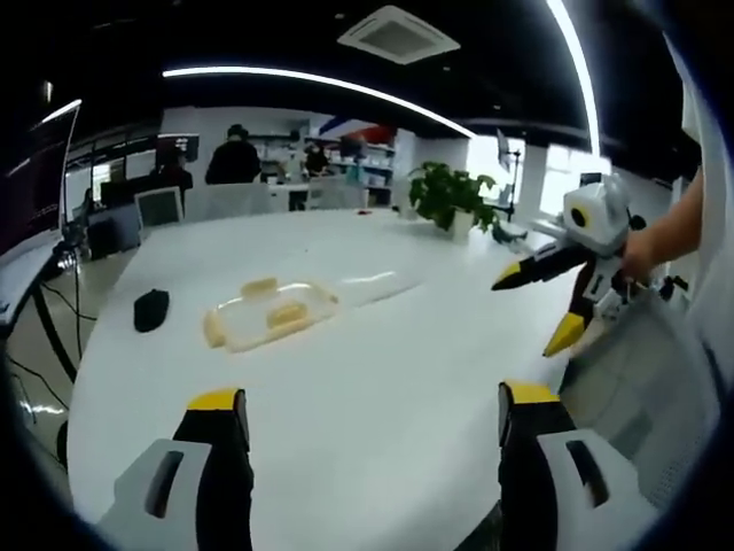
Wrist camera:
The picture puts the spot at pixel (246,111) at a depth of 362.0 centimetres.
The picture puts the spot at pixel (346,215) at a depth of 112.2 centimetres.
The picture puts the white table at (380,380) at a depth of 24.3 centimetres.
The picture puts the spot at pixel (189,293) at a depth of 34.0 centimetres.
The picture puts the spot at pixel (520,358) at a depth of 28.1 centimetres.
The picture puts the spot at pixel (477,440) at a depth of 17.2 centimetres.
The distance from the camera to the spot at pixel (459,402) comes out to 21.8 centimetres.
